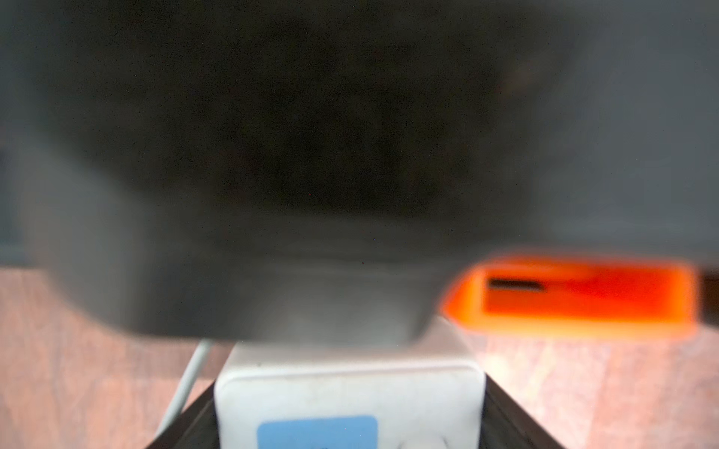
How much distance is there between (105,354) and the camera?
0.091 meters

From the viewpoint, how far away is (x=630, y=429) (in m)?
0.116

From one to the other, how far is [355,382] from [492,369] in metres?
0.068

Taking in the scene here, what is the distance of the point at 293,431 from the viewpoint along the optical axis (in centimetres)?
7.0

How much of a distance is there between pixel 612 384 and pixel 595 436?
0.027 m

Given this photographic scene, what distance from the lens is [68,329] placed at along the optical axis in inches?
3.47

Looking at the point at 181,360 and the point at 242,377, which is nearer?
the point at 242,377

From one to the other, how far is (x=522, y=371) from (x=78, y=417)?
17.7cm

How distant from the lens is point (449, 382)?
2.82 inches

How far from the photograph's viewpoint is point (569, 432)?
114 mm

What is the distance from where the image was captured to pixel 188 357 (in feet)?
0.306

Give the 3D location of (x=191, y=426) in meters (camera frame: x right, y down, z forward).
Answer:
(-0.042, 0.047, 0.063)

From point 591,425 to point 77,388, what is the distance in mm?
214

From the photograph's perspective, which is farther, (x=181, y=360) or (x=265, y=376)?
(x=181, y=360)

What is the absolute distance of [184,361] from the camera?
94mm

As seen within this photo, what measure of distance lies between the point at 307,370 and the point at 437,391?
0.037m

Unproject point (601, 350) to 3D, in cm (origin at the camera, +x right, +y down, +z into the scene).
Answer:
(10.4, 4.9, 10.6)

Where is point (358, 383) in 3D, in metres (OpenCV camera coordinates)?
(0.001, 0.041, 0.069)

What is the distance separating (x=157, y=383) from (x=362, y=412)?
8.1 centimetres

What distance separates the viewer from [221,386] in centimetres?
6.9
